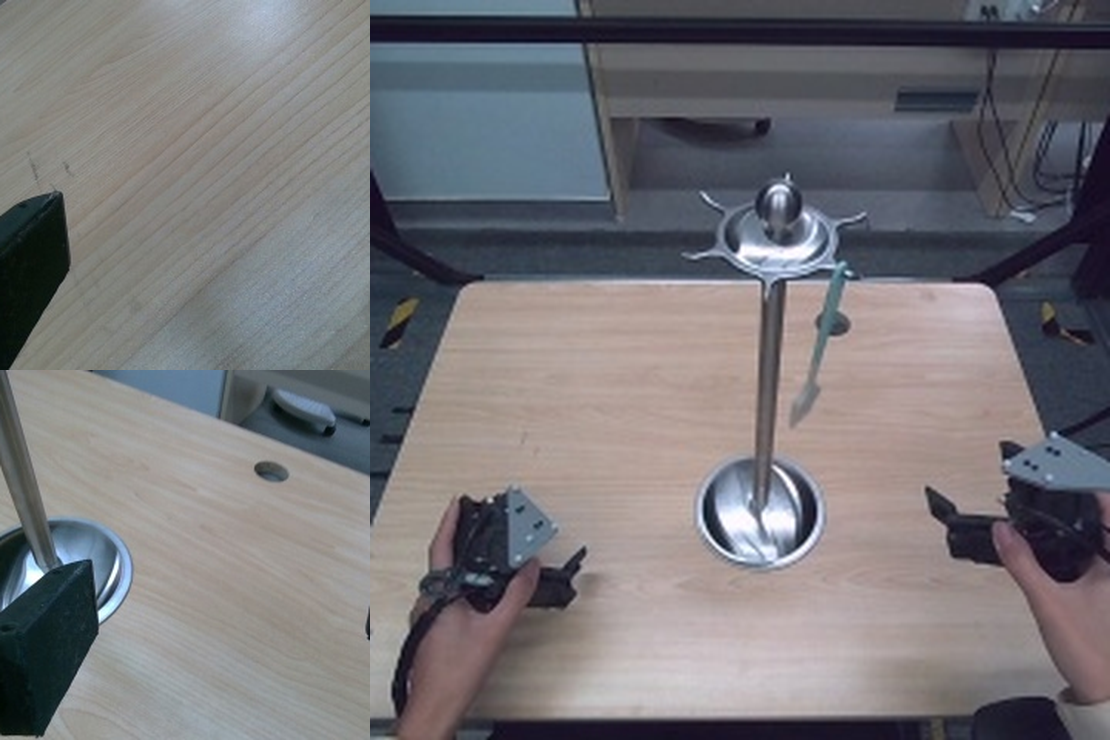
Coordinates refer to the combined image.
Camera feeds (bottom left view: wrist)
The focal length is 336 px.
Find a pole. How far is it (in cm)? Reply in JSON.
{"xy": [11, 455], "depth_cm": 21.2}
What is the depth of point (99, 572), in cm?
31.3
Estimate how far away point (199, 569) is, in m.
0.33
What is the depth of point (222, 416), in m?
1.57
